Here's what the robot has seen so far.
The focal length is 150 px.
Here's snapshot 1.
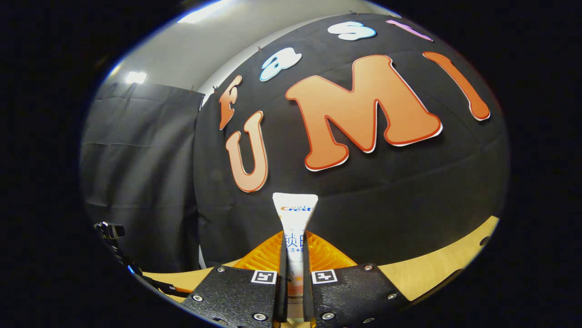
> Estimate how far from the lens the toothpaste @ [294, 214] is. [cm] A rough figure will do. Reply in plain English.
About 15 centimeters.
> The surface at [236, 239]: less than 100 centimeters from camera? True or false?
True.
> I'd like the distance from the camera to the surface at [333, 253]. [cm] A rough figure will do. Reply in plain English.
Somewhere near 9 centimeters.
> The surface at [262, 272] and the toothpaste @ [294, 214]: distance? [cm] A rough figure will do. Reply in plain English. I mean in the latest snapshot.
Somewhere around 9 centimeters.
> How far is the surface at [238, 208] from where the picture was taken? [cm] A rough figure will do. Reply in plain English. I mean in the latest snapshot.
57 centimeters from the camera.
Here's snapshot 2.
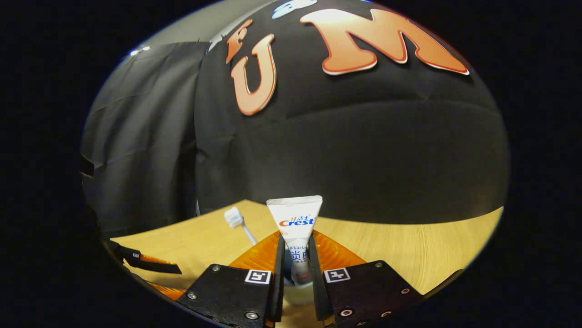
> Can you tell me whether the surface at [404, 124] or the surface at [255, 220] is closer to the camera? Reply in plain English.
That's the surface at [404, 124].
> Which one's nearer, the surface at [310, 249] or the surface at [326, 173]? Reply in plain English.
The surface at [310, 249] sits closer.
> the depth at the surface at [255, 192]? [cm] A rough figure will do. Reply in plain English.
Estimated at 54 centimeters.
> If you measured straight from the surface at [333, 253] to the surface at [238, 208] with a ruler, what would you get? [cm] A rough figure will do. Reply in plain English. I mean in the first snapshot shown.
Estimated: 56 centimeters.
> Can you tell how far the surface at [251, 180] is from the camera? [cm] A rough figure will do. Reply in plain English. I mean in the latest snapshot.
Around 54 centimeters.
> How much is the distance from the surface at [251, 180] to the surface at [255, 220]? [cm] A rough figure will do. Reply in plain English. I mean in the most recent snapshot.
Somewhere around 18 centimeters.
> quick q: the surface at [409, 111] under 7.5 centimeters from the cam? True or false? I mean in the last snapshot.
False.
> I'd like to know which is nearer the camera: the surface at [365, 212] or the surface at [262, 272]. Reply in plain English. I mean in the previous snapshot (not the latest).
The surface at [262, 272] is closest.
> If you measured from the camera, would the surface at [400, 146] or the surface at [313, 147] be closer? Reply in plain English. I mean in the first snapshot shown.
The surface at [400, 146].
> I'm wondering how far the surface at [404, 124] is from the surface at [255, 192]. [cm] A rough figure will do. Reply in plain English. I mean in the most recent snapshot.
Best guess: 52 centimeters.
